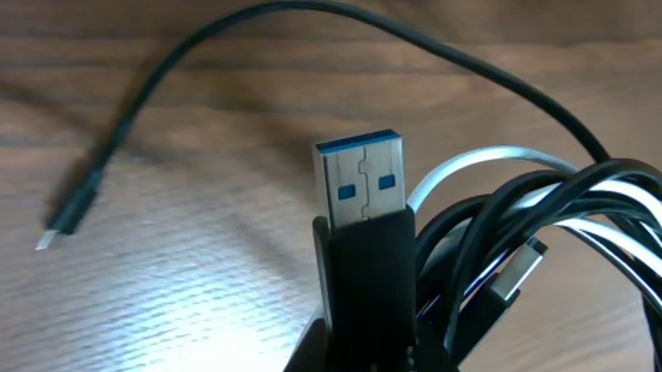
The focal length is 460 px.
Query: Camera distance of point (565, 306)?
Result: 25.4 cm
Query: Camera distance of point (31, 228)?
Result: 17.2 cm
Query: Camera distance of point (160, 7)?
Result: 17.6 cm
